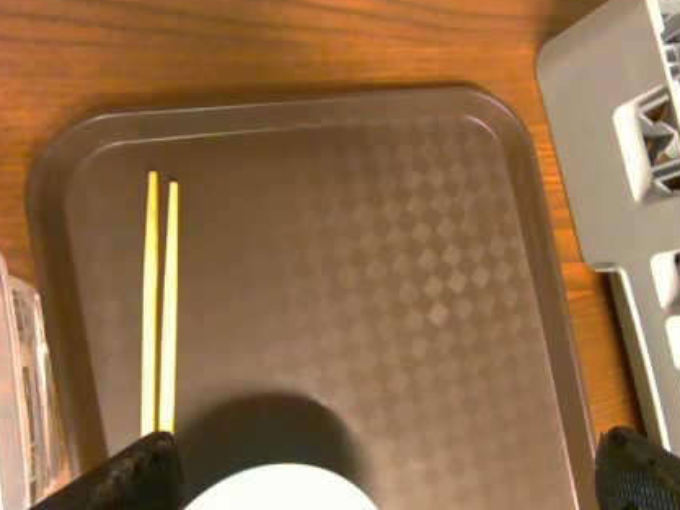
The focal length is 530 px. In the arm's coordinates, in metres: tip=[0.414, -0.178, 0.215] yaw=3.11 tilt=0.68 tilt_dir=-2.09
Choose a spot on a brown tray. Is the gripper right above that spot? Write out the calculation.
Brown tray: pixel (377, 360)
Going straight down, the gripper lands at: (249, 377)
Gap right in the image ≈ 0.075 m
Gap up in the image ≈ 0.008 m
Image right, in the arm's axes = (cos(yaw), sin(yaw)) = (cos(3.11), sin(3.11)) = (-1.000, 0.032)
Image up, in the arm's axes = (-sin(yaw), cos(yaw)) = (-0.032, -1.000)
Move = gap right × image right + gap up × image up = 0.075 × (-1.000, 0.032) + 0.008 × (-0.032, -1.000) = (-0.075, -0.006) m
New position = tip + move = (0.414, -0.178) + (-0.075, -0.006) = (0.339, -0.184) m
Length of the move = √((-0.075)² + (-0.006)²) = 0.075 m
Lined up (within 0.02 m)? 0.075 ≥ 0.02, so no
